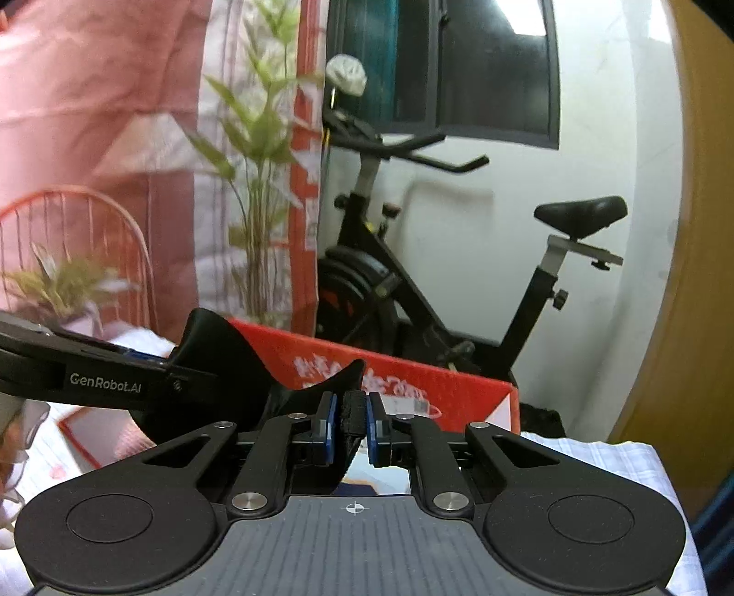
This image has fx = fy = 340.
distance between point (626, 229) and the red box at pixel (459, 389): 94.1 cm.
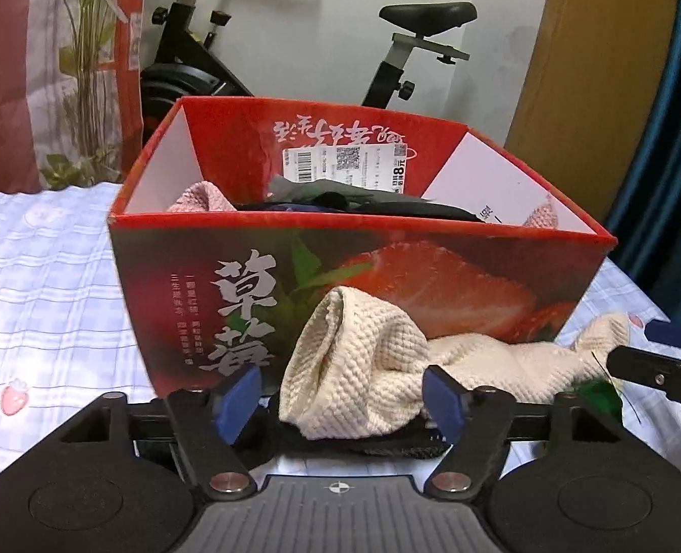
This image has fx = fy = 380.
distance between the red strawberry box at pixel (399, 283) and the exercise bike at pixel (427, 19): 82.9 cm.
